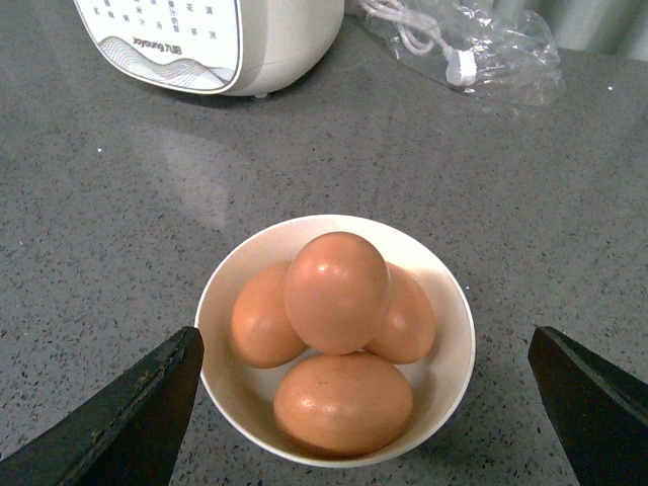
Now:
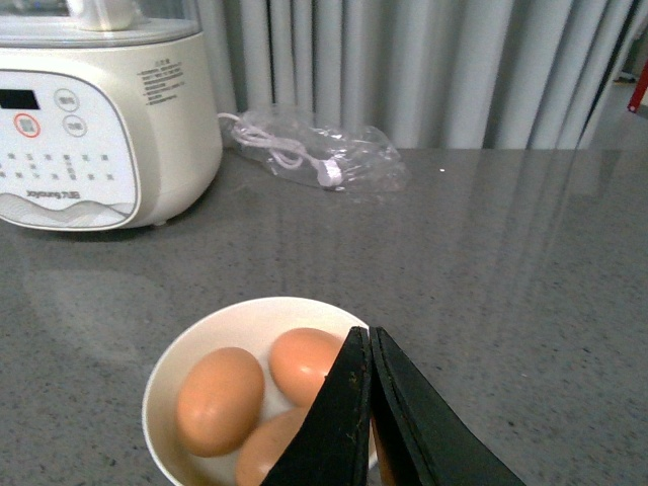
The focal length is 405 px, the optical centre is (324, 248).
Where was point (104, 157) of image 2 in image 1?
[209, 10]
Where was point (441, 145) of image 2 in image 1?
[621, 52]
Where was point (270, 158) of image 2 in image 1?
[396, 36]
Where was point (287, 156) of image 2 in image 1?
[416, 37]
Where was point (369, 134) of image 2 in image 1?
[527, 23]
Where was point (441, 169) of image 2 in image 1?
[609, 87]
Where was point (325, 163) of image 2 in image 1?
[460, 55]
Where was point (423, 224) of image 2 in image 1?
[561, 157]
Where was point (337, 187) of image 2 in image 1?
[467, 89]
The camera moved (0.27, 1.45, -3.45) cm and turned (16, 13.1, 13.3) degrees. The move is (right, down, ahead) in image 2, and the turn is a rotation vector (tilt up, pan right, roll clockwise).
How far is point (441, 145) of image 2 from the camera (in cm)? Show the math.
In image 1: (621, 52)
Lens distortion: small
Corrected for the turn = (621, 52) rotated by (-16, -13.1, -13.3) degrees = (448, 151)
Parallax in x = 448 − 441 = 7 px, too small to triangulate
Estimated depth ≈ 62.8 cm
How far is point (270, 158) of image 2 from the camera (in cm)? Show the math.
In image 1: (396, 36)
Lens distortion: small
Corrected for the turn = (396, 36) rotated by (-16, -13.1, -13.3) degrees = (267, 165)
Parallax in y = 165 − 158 = 7 px, too small to triangulate
Estimated depth ≈ 51.4 cm
